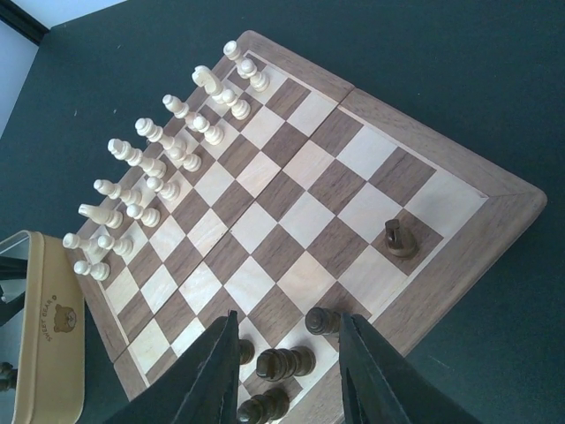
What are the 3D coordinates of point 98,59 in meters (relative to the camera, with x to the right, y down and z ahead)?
(-0.262, -0.222, 0.496)

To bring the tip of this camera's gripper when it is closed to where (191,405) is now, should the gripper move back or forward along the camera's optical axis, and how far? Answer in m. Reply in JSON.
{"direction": "back", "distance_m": 0.042}

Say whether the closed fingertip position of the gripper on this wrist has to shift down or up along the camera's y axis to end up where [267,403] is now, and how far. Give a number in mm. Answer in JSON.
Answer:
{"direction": "down", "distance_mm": 72}

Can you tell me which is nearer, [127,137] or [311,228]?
[311,228]

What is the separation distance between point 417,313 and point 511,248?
71mm

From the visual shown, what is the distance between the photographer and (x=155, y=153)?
33.3 centimetres

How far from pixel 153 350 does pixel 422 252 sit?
20.7 cm

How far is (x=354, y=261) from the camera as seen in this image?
0.22m

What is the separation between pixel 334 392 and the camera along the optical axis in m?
0.20

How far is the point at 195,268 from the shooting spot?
0.27 metres

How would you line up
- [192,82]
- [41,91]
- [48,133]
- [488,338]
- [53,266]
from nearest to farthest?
[488,338] < [53,266] < [192,82] < [48,133] < [41,91]

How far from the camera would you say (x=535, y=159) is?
21.2cm

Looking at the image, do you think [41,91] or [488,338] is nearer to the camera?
[488,338]

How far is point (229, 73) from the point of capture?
32.2 centimetres

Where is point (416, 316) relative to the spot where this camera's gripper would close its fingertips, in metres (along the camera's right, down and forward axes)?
(0.074, 0.025, 0.097)

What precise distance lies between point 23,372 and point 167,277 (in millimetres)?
139

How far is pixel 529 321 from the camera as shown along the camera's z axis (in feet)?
0.62

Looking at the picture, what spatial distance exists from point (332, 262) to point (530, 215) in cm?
11.2

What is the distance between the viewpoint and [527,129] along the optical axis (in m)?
0.22

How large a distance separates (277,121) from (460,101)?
0.14m

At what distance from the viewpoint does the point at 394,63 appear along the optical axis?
0.908ft

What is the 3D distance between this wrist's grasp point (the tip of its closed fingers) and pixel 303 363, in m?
0.12

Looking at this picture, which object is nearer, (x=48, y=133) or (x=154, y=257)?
(x=154, y=257)

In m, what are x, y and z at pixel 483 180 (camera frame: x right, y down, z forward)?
(0.118, -0.019, 0.198)

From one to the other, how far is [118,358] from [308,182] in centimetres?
20.6

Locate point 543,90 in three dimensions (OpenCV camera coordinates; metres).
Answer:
(0.172, -0.079, 0.222)

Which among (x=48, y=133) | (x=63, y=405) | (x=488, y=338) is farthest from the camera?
(x=48, y=133)
